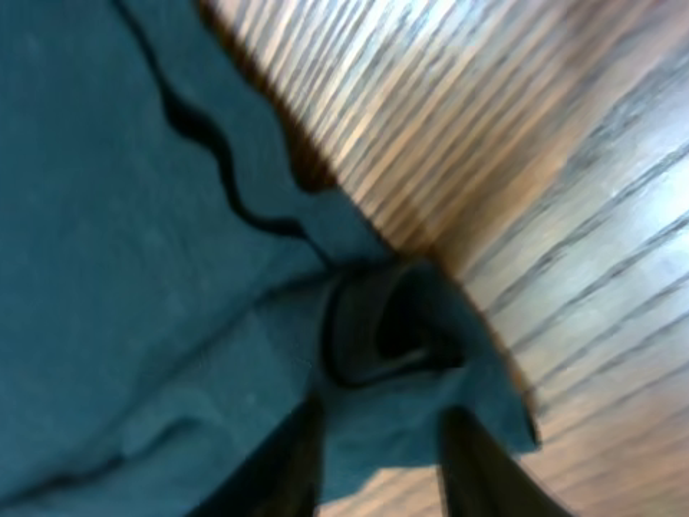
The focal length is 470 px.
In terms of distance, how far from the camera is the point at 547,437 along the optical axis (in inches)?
5.04

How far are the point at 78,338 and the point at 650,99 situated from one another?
0.181 metres

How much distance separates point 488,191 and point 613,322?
0.140 ft

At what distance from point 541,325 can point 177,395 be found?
11.7 cm

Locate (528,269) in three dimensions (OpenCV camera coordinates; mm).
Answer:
(41, 2, 99)

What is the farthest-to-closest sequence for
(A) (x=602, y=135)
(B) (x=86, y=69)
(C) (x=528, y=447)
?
(C) (x=528, y=447) → (B) (x=86, y=69) → (A) (x=602, y=135)

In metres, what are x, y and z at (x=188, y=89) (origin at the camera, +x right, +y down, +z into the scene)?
(-0.032, -0.035, 0.098)

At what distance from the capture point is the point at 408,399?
118 millimetres

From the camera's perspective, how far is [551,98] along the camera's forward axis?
7.9cm

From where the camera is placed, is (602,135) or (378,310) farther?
(378,310)

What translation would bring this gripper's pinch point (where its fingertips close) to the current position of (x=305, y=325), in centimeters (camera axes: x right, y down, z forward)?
(-1.7, -1.8, 2.3)

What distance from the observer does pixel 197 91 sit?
3.86 inches

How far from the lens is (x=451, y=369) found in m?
0.112

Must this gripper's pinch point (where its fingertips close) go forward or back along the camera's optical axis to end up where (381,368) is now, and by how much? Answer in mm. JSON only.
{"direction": "forward", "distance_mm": 19}

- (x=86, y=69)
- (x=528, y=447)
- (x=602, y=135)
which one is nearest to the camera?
(x=602, y=135)

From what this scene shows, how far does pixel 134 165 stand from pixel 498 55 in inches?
3.37

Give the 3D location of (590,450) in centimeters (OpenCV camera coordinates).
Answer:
(7.0, 5.4, 12.6)

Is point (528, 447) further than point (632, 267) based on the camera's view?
Yes

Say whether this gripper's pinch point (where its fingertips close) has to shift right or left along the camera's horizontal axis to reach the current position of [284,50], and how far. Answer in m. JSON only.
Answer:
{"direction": "left", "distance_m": 0.018}

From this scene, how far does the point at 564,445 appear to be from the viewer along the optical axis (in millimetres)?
128

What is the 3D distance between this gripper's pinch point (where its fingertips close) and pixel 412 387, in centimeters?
2.3

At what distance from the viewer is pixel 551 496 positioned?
143 mm

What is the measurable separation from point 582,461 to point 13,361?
210 mm

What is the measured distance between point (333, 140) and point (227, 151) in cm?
2.4

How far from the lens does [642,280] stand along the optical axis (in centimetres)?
9.2

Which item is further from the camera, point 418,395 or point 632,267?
point 418,395

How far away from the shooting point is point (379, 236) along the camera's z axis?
10.6 centimetres
